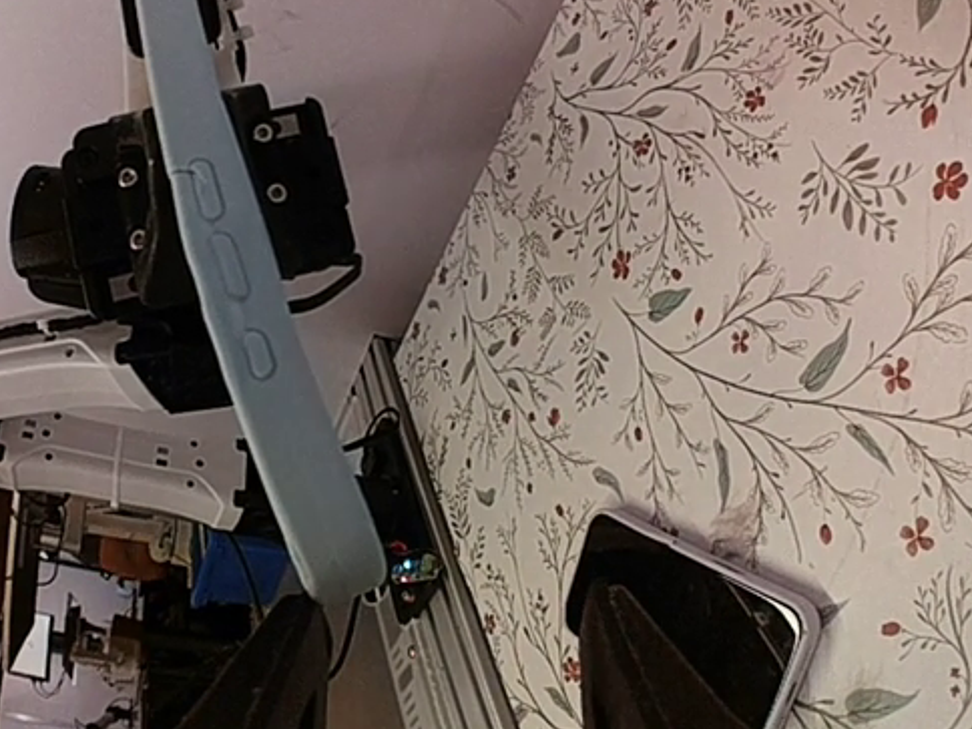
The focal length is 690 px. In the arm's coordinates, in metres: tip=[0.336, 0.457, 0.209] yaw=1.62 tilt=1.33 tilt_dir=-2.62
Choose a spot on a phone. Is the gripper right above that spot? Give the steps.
Phone: at (746, 631)
Going straight down, the gripper lands at: (965, 574)
Offset right in the image ≈ -0.095 m
Offset up in the image ≈ 0.001 m
Image right, in the arm's axes = (cos(yaw), sin(yaw)) = (cos(1.62), sin(1.62)) = (-0.049, 0.999)
Image up, in the arm's axes = (-sin(yaw), cos(yaw)) = (-0.999, -0.049)
Move = offset right × image right + offset up × image up = -0.095 × (-0.049, 0.999) + 0.001 × (-0.999, -0.049) = (0.004, -0.095) m
Target = tip + move = (0.336, 0.457) + (0.004, -0.095) = (0.340, 0.362) m
Distance to move = √(0.004² + (-0.095)²) = 0.095 m
Lined up (within 0.02 m)? 0.095 ≥ 0.02, so no
